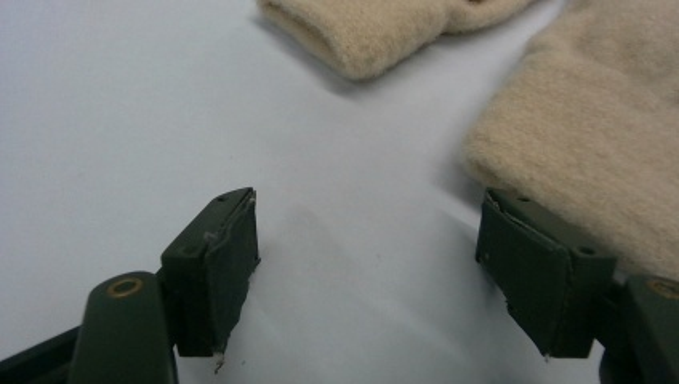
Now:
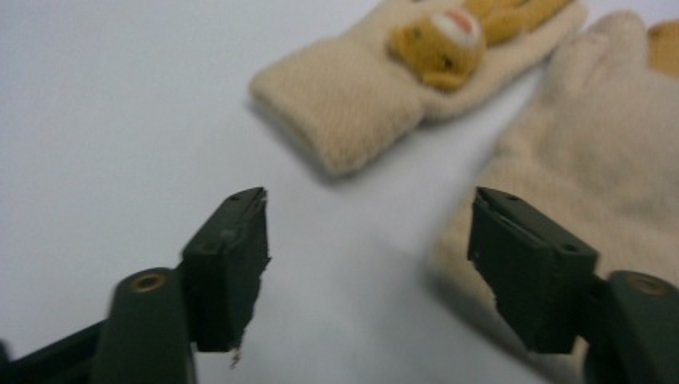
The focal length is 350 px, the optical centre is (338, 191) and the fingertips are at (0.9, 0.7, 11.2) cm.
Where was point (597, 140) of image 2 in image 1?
[647, 27]
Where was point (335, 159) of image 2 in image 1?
[354, 56]
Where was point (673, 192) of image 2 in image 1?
out of view
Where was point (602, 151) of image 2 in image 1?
[654, 37]
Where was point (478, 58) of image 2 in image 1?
out of view
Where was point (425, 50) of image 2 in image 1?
out of view
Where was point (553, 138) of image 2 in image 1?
[595, 30]
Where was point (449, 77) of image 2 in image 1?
out of view
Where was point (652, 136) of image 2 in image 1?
out of view
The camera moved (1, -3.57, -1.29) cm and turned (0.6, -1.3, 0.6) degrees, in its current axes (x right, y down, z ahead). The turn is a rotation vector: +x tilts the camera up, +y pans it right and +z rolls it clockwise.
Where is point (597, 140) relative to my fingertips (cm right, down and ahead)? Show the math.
In image 1: (647, 27)
Lens distortion: small
With the camera's turn undone = (647, 27) rotated by (-0.6, 1.3, -0.6) degrees = (658, 25)
Parallax in y = 25 - 140 = -115 px
Pixels from centre = 25 - 191 = -166 px
Depth = (focal length × move down - pixels from centre × move ahead) / parallax = (350 × (-3.57) - (-166) × (-1.29)) / (-115) = (-1249.5 - 214.14) / (-115) = -1463.64 / (-115) = 12.7 cm
Right of the camera = (x - centre x) × depth / focal length = (597 - 338) × 12.7 / 350 = 9.4 cm
Down from the camera = (y - centre y) × depth / focal length = (140 - 191) × 12.7 / 350 = -1.9 cm
Offset = (right, down, depth) - fingertips = (9.4, -1.9, 12.7) - (0.9, 0.7, 11.2) = (8.5, -2.6, 1.5) cm
Would closing now pinch that exact spot? no
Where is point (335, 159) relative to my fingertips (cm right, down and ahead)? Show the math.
In image 1: (354, 56)
Lens distortion: small
With the camera's turn undone = (354, 56) rotated by (-0.6, 1.3, -0.6) degrees = (360, 60)
Parallax in y = 60 - 159 = -99 px
Pixels from centre = 60 - 191 = -131 px
Depth = (focal length × move down - pixels from centre × move ahead) / parallax = (350 × (-3.57) - (-131) × (-1.29)) / (-99) = (-1249.5 - 168.99) / (-99) = -1418.49 / (-99) = 14.3 cm
Right of the camera = (x - centre x) × depth / focal length = (335 - 338) × 14.3 / 350 = -0.1 cm
Down from the camera = (y - centre y) × depth / focal length = (159 - 191) × 14.3 / 350 = -1.3 cm
Offset = (right, down, depth) - fingertips = (-0.1, -1.3, 14.3) - (0.9, 0.7, 11.2) = (-1.0, -2.0, 3.1) cm
Would closing now pinch that exact spot? no
